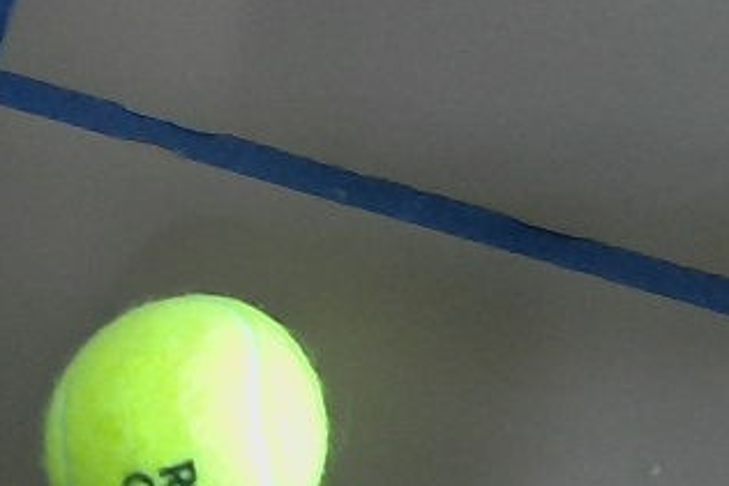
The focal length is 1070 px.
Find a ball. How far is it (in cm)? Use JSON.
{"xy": [188, 422], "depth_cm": 24.2}
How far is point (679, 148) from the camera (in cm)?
30.3
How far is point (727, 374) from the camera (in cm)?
29.8
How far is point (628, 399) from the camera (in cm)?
29.9
